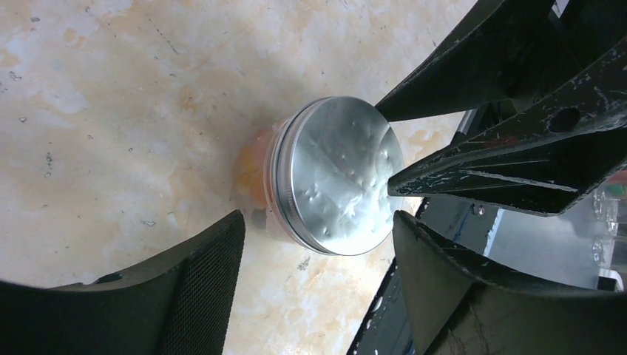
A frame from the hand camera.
If I wanted my jaws lined up with the silver lid near [338, 155], how far would I slide sideways?
Answer:
Estimate: 1.0 centimetres to the right.
What is the depth gap between the gripper fingertips and the silver lid near [338, 155], along the approach direction only?
Answer:
About 3.0 centimetres.
